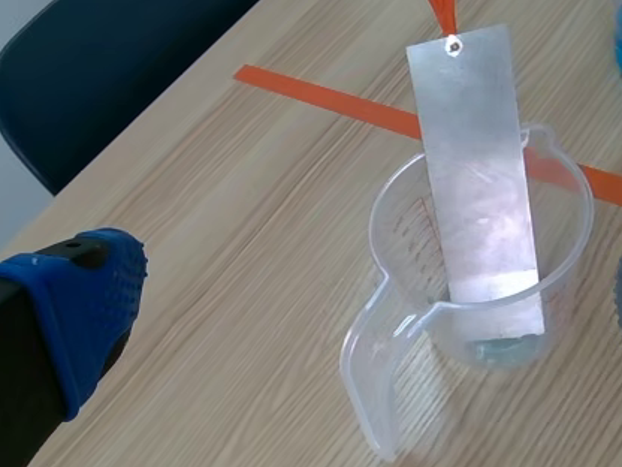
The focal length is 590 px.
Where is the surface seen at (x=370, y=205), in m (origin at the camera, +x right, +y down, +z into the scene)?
(0.039, -0.018, 0.389)

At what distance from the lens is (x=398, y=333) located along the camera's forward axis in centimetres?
23.7

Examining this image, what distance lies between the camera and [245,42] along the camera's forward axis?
57.0cm

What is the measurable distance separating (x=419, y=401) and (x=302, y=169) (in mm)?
201

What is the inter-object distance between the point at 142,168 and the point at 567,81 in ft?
1.105

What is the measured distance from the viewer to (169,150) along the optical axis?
0.507 m

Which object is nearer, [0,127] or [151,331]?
[151,331]

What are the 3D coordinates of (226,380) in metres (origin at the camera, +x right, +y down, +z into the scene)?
(-0.050, 0.087, 0.345)

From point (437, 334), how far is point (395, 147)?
0.173 m

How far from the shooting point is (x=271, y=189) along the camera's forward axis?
0.433 metres

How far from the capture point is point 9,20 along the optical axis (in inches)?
51.48

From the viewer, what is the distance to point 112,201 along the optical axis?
0.492 metres

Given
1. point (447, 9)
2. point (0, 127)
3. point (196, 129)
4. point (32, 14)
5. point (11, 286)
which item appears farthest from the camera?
point (32, 14)

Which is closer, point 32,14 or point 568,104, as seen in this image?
point 568,104

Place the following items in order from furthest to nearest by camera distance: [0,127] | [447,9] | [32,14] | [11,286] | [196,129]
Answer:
[32,14], [0,127], [196,129], [447,9], [11,286]

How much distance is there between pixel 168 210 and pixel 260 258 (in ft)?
0.350

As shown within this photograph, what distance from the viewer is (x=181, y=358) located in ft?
1.204

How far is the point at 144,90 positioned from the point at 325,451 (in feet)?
1.498

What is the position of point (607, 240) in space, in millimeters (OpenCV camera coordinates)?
(161, 4, 314)

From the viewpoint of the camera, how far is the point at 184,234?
0.436 meters

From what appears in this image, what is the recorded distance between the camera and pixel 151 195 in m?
0.479

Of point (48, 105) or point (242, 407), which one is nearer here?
point (242, 407)

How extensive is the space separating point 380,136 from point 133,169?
0.217m
